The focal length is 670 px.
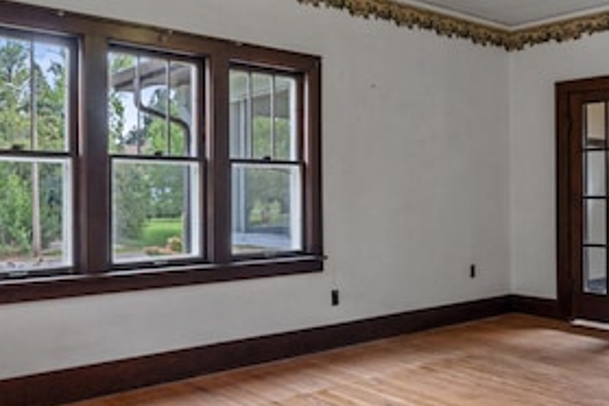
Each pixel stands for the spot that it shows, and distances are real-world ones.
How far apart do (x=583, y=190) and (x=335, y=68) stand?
2762mm

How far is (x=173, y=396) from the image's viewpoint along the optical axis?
3947mm

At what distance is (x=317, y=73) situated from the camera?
16.6 feet

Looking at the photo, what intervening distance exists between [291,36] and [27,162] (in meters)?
2.18

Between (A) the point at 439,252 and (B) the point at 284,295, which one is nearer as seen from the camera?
(B) the point at 284,295

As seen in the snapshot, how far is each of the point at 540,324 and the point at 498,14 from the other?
9.47ft

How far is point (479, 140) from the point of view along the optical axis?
6562 millimetres

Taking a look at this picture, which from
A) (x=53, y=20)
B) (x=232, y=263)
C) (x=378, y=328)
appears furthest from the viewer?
(x=378, y=328)

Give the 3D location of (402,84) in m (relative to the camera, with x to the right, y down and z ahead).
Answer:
(0.82, -1.02, 5.78)

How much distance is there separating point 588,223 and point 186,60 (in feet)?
13.4

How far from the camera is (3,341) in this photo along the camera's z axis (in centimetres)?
346

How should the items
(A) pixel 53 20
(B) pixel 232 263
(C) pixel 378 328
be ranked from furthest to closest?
1. (C) pixel 378 328
2. (B) pixel 232 263
3. (A) pixel 53 20

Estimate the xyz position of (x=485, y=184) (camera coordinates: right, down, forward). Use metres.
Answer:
(1.72, -0.19, 6.63)

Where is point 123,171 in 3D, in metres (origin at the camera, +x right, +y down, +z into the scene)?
(-1.14, -0.20, 4.05)

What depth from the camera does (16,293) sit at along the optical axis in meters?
3.49

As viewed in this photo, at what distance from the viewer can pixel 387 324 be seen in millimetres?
5631

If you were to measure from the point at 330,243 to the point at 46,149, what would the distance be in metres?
2.32

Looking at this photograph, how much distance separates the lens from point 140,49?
410cm

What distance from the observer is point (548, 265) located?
261 inches

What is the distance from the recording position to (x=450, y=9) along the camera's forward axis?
6196 mm

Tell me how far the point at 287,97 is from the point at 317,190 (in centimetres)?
75

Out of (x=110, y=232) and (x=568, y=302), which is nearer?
(x=110, y=232)
